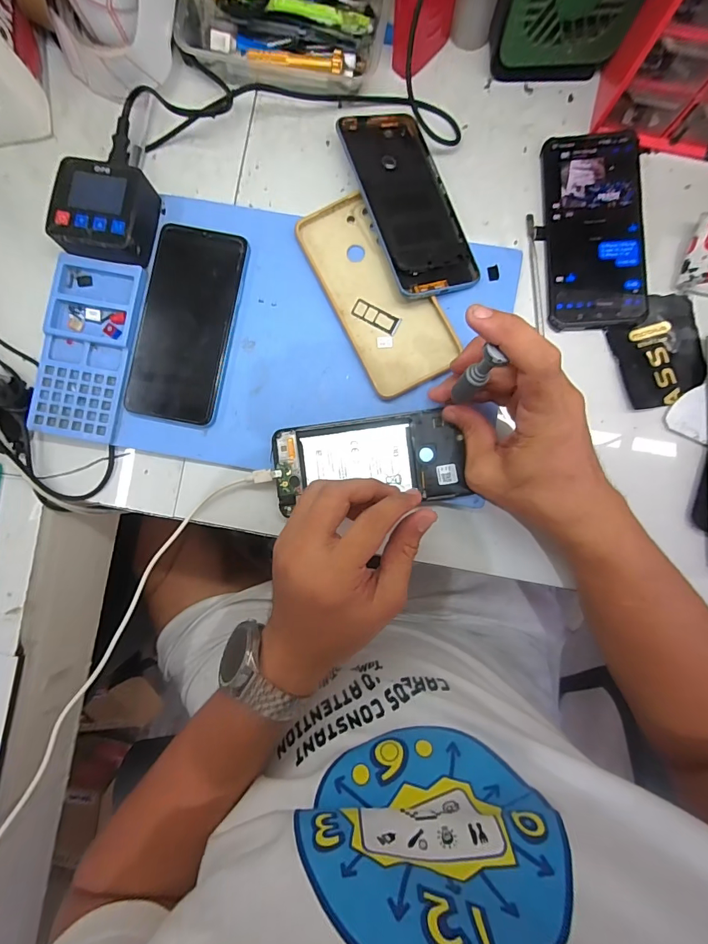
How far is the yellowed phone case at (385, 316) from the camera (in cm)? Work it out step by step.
Edge pixels: (334, 202), (427, 382)
Physical span ~ 17.0 cm
Apparent span = sqrt((427 - 334)**2 + (382 - 202)**2) = 203 px
Focal length ~ 420 px
Depth = focal length * physical span / apparent span = 420 * 17.0 / 203 = 35.2 cm
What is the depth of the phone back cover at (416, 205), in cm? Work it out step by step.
Edge pixels: (373, 115), (444, 293)
Physical span ~ 16.0 cm
Apparent span = sqrt((444 - 373)**2 + (293 - 115)**2) = 192 px
Depth = focal length * physical span / apparent span = 420 * 16.0 / 192 = 35.0 cm
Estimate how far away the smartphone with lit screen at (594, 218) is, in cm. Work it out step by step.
Edge pixels: (587, 134), (597, 329)
Physical span ~ 16.7 cm
Apparent span = sqrt((597 - 587)**2 + (329 - 134)**2) = 195 px
Depth = focal length * physical span / apparent span = 420 * 16.7 / 195 = 36.0 cm
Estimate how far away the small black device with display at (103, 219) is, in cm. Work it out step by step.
Edge pixels: (50, 199), (159, 220)
Physical span ~ 9.3 cm
Apparent span = sqrt((159 - 50)**2 + (220 - 199)**2) = 111 px
Depth = focal length * physical span / apparent span = 420 * 9.3 / 111 = 35.2 cm
